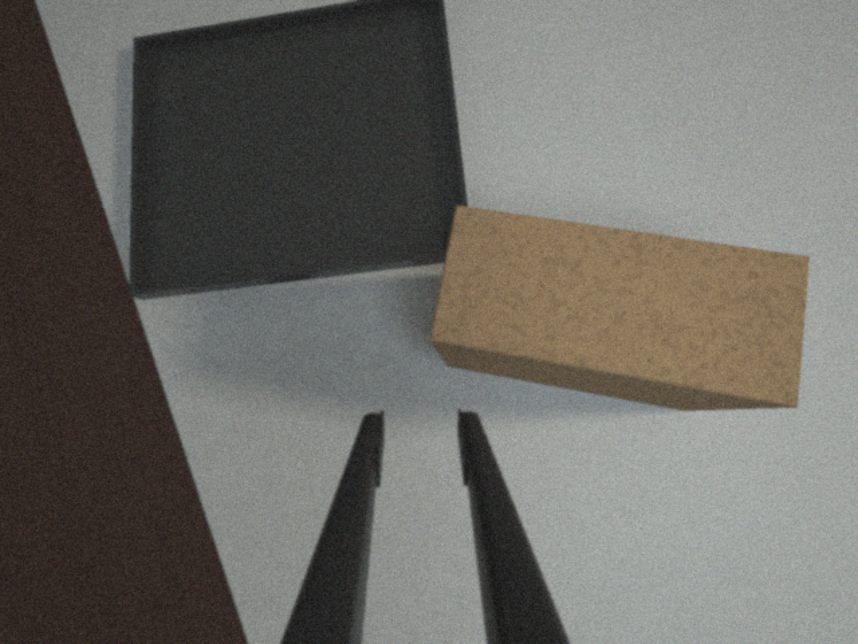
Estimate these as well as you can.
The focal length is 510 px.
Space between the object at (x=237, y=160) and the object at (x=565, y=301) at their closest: 10 mm
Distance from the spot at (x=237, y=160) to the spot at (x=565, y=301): 276 mm
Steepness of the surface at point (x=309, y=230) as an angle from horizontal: 0 degrees
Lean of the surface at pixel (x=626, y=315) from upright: 90 degrees
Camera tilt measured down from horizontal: 78 degrees
